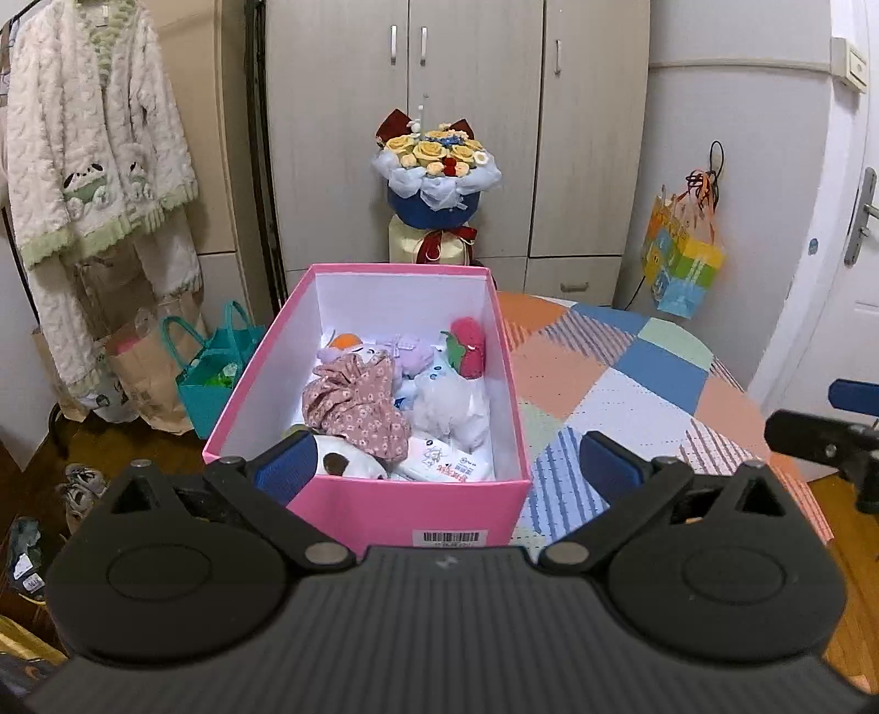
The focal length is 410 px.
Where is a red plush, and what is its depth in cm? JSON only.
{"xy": [465, 328], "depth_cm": 44.8}
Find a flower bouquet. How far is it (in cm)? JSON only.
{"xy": [438, 172], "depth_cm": 74.1}
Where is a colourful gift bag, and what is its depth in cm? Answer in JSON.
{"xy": [682, 256], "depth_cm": 76.7}
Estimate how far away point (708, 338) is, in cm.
84.4
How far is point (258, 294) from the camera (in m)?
1.25
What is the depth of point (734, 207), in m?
0.72
